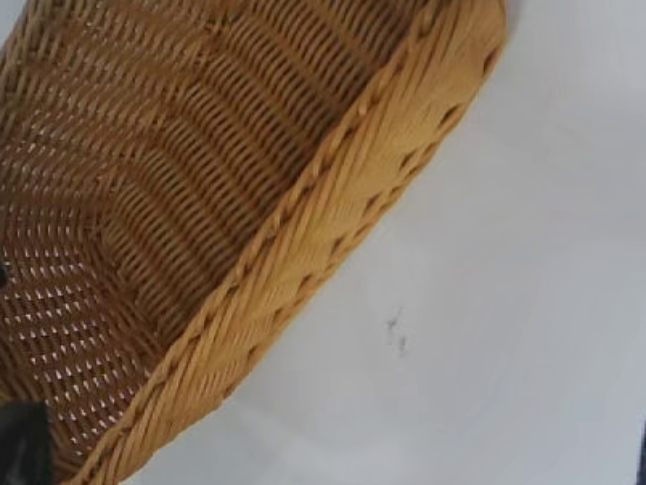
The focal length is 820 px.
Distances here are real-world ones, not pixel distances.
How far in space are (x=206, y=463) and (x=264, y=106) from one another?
0.545 feet

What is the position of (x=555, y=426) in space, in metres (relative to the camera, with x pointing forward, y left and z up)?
(0.277, -0.080, -0.063)

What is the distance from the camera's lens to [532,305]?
284 mm

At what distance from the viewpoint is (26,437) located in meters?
0.110

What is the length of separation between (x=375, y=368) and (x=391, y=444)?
0.030m

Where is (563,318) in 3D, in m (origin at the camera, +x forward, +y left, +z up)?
(0.277, -0.082, -0.026)

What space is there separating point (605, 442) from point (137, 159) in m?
0.251

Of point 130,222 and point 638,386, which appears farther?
point 130,222

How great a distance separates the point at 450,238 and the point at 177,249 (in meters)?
0.141

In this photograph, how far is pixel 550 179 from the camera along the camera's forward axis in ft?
0.929

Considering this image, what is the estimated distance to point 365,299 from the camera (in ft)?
1.077

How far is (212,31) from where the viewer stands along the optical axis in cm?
37.2

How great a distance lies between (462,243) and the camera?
30.3cm

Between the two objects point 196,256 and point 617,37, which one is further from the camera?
point 196,256

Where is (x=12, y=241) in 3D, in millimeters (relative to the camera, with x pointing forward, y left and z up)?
(371, 139, 0)

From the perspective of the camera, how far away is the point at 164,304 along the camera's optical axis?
387 mm

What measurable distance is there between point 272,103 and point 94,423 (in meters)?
0.154

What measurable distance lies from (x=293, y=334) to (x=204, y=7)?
0.491 ft

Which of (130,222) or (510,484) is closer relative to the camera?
(510,484)

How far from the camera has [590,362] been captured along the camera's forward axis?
271 mm

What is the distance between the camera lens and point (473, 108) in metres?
0.304
